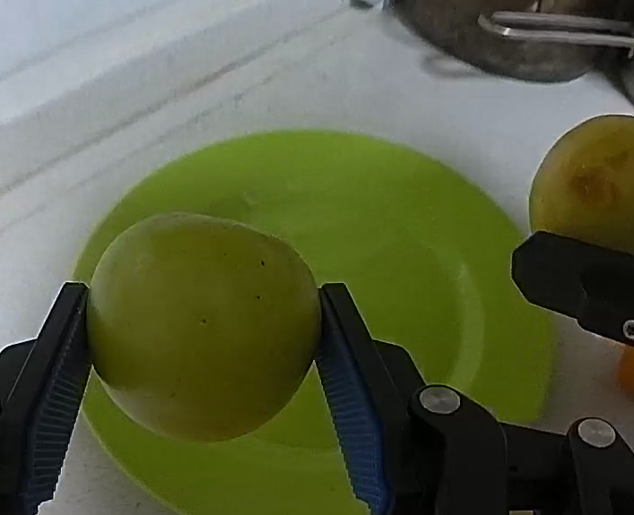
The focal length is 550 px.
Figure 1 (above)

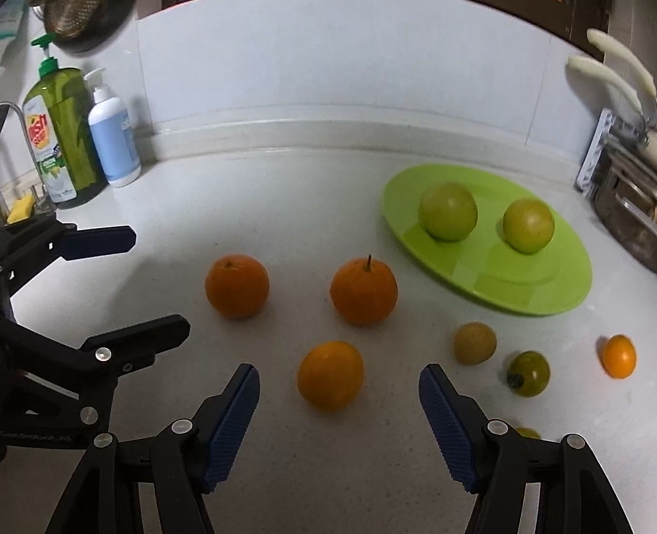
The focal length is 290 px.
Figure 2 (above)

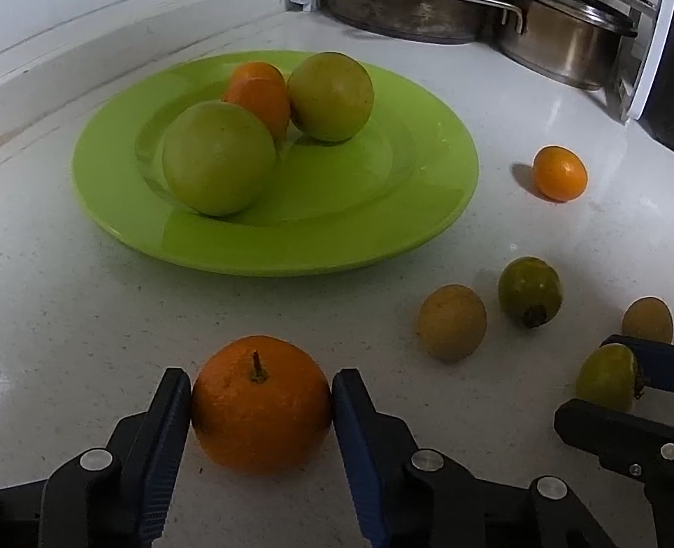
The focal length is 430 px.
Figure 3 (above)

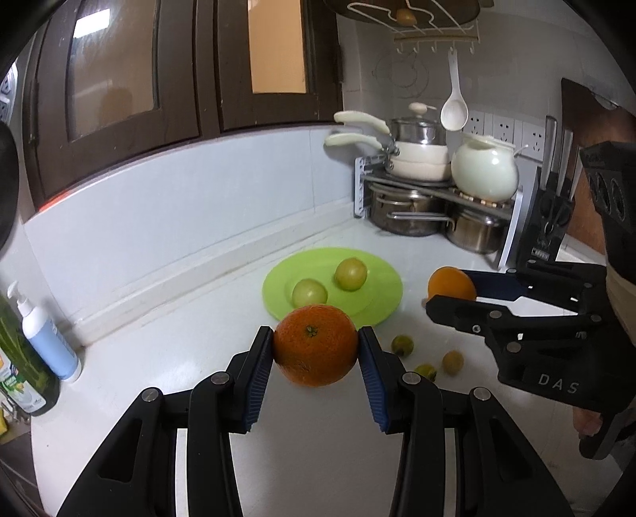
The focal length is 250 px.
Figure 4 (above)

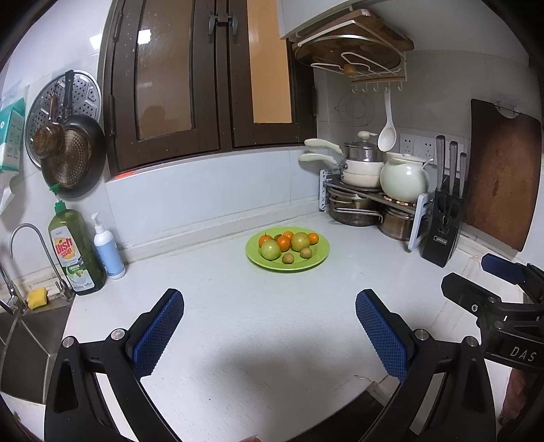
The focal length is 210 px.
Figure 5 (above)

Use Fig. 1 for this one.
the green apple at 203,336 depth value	0.092 metres
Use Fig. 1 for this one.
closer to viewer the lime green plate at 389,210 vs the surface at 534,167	the lime green plate at 389,210
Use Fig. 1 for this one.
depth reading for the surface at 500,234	0.271 metres
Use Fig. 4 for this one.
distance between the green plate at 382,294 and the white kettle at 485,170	0.305 metres
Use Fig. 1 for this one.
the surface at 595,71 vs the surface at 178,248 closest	the surface at 178,248
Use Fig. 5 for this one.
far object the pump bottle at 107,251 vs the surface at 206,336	the pump bottle at 107,251
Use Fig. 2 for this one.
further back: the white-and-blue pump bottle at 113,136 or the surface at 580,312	the white-and-blue pump bottle at 113,136
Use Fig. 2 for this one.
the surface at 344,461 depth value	0.120 metres
